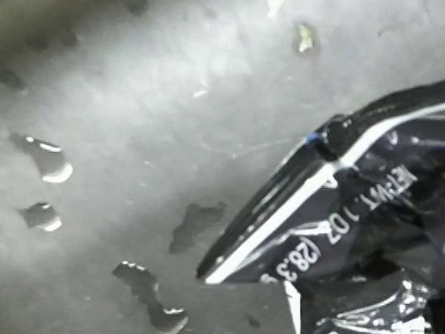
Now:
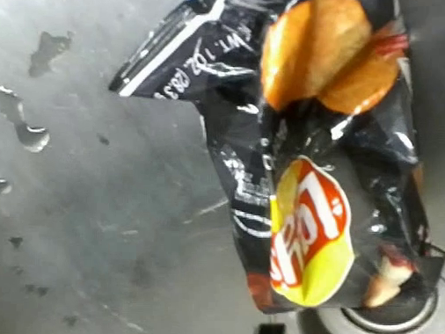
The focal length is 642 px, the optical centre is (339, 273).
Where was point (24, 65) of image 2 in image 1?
[164, 241]
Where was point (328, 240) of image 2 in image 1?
out of view
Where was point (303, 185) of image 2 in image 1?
out of view
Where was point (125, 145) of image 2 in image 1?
[278, 327]
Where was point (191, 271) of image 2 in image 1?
out of view
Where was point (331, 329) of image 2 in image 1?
out of view
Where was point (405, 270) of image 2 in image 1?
out of view
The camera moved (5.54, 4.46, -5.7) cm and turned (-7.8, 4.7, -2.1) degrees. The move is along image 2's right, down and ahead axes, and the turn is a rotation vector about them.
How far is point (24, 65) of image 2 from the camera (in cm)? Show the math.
In image 1: (164, 241)
Lens distortion: small
Without the rotation = (164, 241) rotated by (7.8, -4.7, 2.1) degrees = (105, 142)
Parallax in x = 105 − 24 = 81 px
Pixels from centre = 105 − 339 = -234 px
Depth = (focal length × move right − pixels from centre × move ahead) ÷ parallax = (642 × 5.54 − (-234) × (-5.7)) ÷ 81 = (3556.68 − 1333.8) ÷ 81 = 2222.88 ÷ 81 = 27.4 cm
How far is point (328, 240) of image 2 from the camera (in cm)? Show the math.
In image 1: out of view, so can't triangulate
Depth by eye ≈ 25.6 cm
